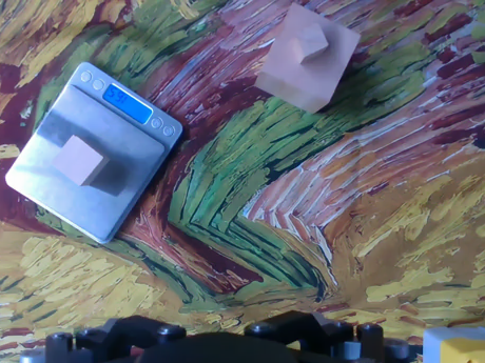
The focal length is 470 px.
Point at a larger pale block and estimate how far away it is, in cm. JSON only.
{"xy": [303, 82], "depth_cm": 36.5}
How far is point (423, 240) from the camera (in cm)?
42.4
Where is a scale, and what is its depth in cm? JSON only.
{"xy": [104, 138], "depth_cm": 40.8}
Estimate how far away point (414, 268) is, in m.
0.424
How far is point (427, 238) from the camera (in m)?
0.425
